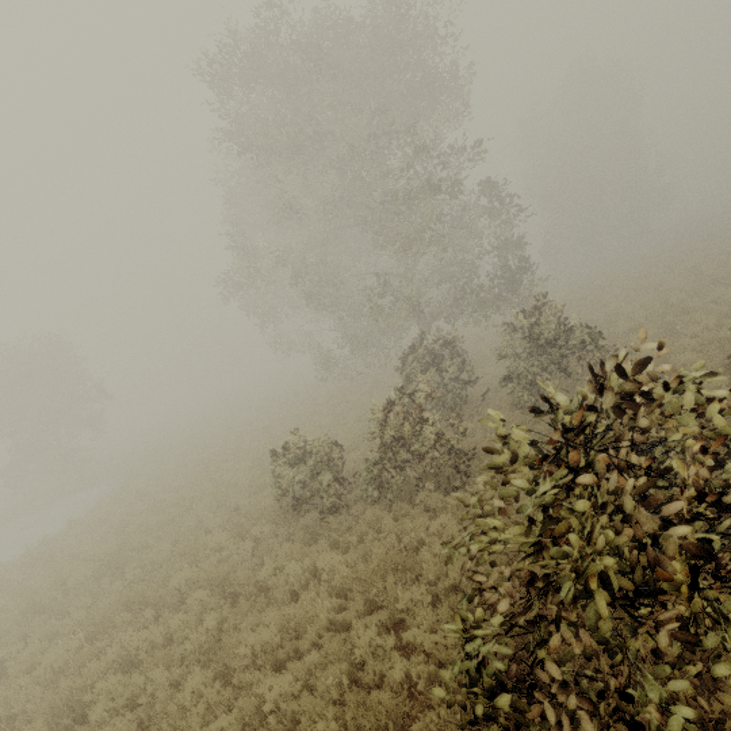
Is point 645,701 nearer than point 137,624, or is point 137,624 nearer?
point 645,701

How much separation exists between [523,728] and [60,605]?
13.2 metres

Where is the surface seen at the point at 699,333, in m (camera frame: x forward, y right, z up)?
(12.10, 9.60, 0.87)

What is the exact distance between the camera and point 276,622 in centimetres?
705

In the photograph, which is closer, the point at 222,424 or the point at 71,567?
the point at 71,567

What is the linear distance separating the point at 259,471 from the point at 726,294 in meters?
18.1

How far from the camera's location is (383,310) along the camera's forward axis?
19.6 meters

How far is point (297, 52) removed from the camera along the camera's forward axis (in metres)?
18.2

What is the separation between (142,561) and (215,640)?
5.61 metres

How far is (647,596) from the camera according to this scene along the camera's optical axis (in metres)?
2.82

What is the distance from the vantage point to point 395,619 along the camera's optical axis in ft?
22.0

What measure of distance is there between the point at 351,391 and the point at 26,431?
2403cm

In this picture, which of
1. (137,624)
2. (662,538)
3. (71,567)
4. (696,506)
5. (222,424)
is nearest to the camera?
(662,538)

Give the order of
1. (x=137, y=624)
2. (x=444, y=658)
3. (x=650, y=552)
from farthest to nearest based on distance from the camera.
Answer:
(x=137, y=624) > (x=444, y=658) > (x=650, y=552)

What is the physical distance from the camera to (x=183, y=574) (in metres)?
9.90

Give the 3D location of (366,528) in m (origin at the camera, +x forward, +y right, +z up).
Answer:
(9.38, 0.03, -3.64)

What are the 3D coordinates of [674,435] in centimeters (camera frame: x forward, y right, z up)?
(315, 235, -54)

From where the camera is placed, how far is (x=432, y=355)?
13.9 meters

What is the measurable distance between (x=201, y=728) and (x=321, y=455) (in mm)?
5856

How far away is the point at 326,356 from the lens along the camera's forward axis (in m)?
26.6

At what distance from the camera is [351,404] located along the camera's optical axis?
20923 mm

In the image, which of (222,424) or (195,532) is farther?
(222,424)
